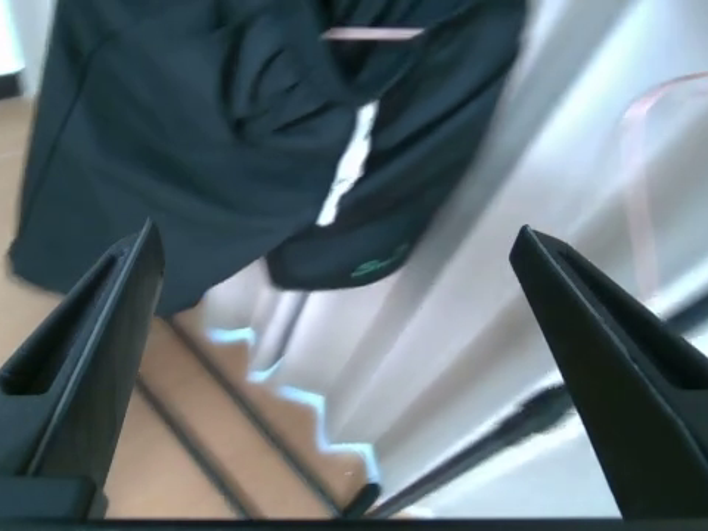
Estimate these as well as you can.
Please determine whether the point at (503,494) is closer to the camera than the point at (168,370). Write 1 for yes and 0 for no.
1
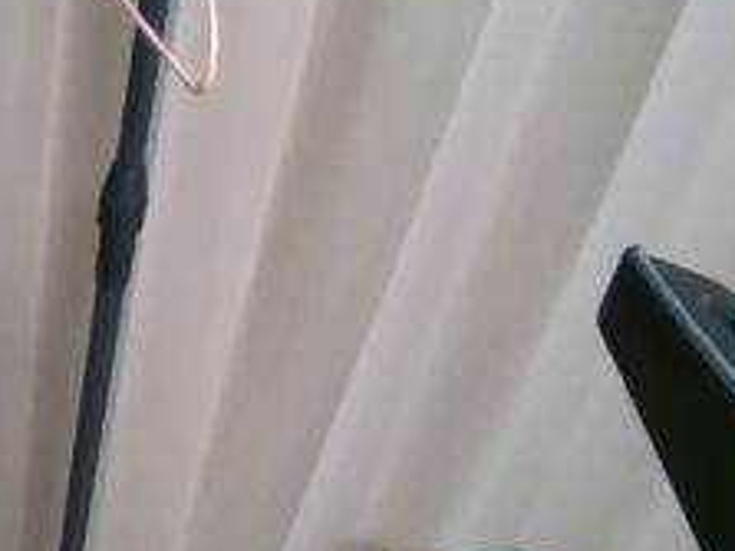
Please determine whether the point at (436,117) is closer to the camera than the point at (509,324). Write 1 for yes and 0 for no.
1
